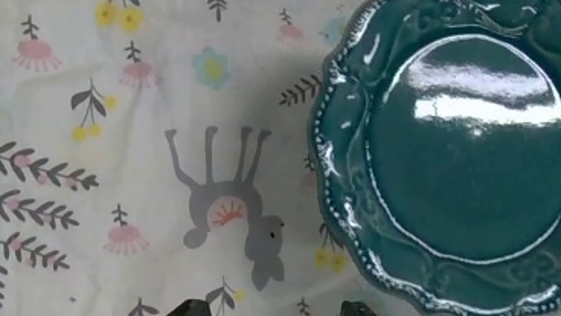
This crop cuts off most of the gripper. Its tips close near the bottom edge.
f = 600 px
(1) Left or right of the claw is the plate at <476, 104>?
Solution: right
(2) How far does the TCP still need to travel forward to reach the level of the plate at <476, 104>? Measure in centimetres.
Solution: 19.7 centimetres
